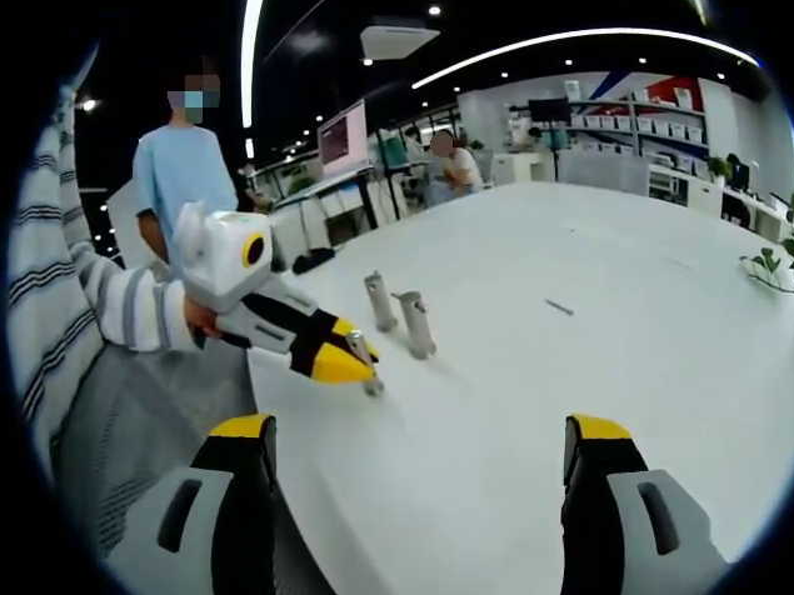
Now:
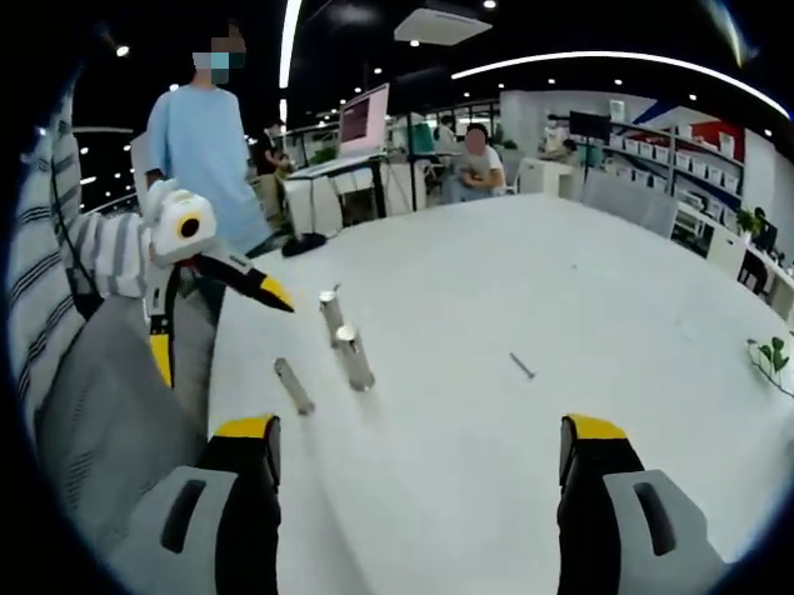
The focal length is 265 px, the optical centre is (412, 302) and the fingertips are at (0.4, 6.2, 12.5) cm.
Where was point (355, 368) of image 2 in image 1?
[417, 337]
